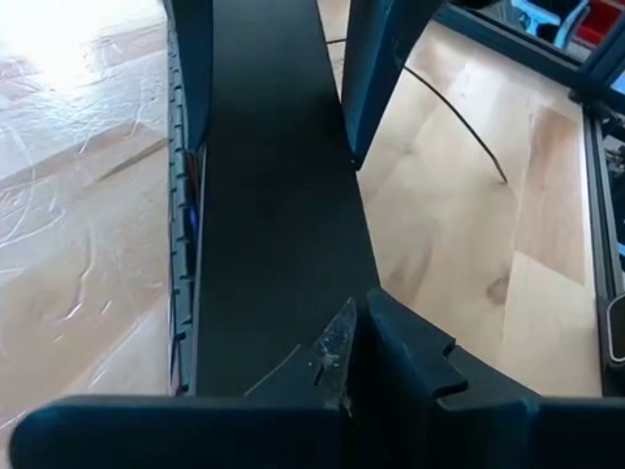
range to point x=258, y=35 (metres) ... 0.165
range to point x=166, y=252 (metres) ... 0.178
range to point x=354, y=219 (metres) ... 0.127
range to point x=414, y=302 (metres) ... 0.199
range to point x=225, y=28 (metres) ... 0.163
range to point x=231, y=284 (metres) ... 0.105
